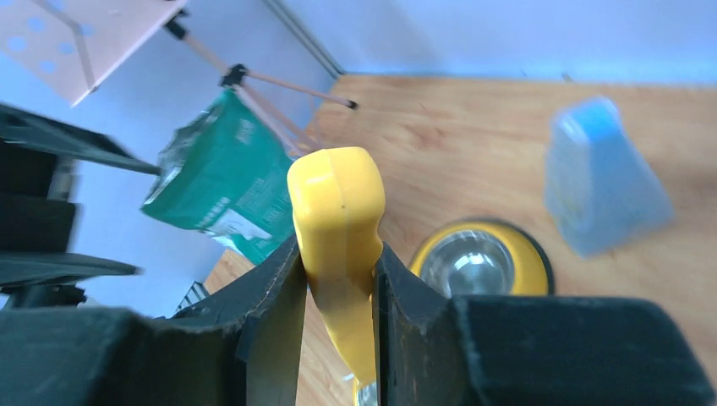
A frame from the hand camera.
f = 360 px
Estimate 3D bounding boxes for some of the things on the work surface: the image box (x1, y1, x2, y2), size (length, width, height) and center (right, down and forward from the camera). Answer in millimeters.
- light blue plastic bottle: [545, 97, 674, 257]; [120, 72, 204]; [260, -12, 391] mm

